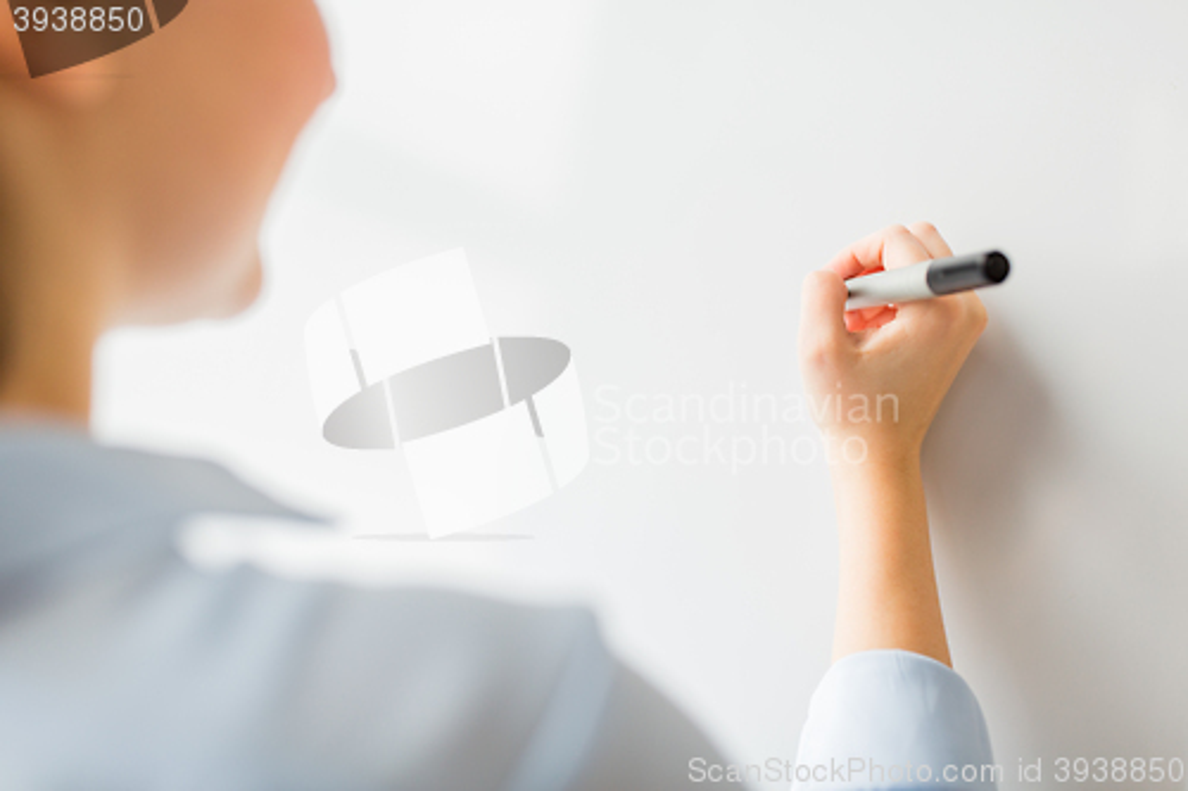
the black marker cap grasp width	0.017 m
